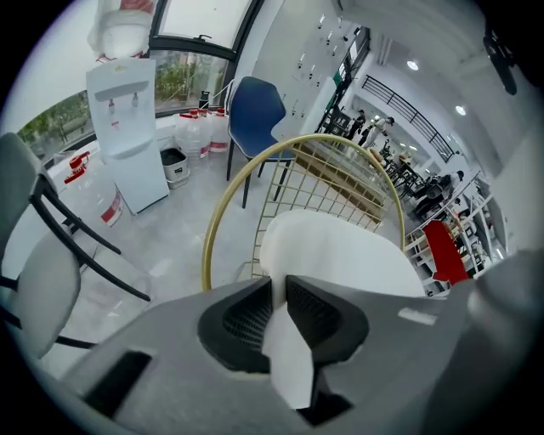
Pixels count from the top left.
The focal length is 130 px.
(1) Work out how far the spot at (343, 198) is from the camera's viewpoint. Answer in inches.
Solution: 65 inches.
(2) The spot at (166, 228): less than 10 inches from camera?
Solution: No.
(3) Estimate how far the spot at (290, 113) lies from the spot at (343, 198) in the physical scene. Answer in inches.
Solution: 50 inches.
(4) Which one's further back, the spot at (214, 195) or the spot at (290, 113)?
Solution: The spot at (290, 113).
(5) what depth is the spot at (333, 157) at
Answer in inches.
Solution: 79 inches.
(6) What's the distance from my viewpoint to the spot at (245, 138)? Answer in inches.
Solution: 31 inches.
(7) How far is the spot at (166, 228) to the spot at (333, 157)? Answer in inches.
Solution: 95 inches.
(8) Estimate the camera's range to the spot at (161, 208). Answer in inches.
Solution: 28 inches.
